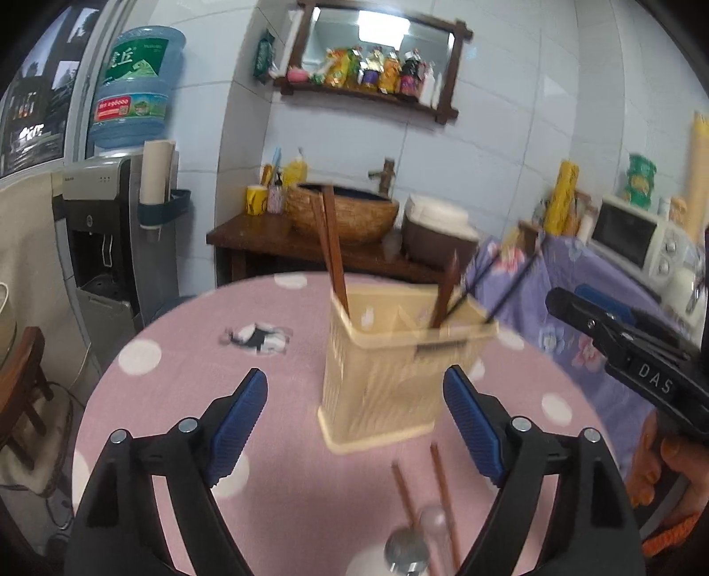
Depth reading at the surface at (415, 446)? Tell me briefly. 26.8 centimetres.
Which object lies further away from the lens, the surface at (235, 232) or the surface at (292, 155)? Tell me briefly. Farther: the surface at (292, 155)
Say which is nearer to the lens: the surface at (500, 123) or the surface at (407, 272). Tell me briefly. That's the surface at (407, 272).
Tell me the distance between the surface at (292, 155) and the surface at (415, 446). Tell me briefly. About 114.1 centimetres apart.
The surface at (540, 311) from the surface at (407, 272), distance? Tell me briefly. Straight line: 54.6 centimetres.
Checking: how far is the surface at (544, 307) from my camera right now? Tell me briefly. Its depth is about 84.8 centimetres.
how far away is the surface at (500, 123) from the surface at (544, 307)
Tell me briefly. Estimated: 84.4 centimetres.
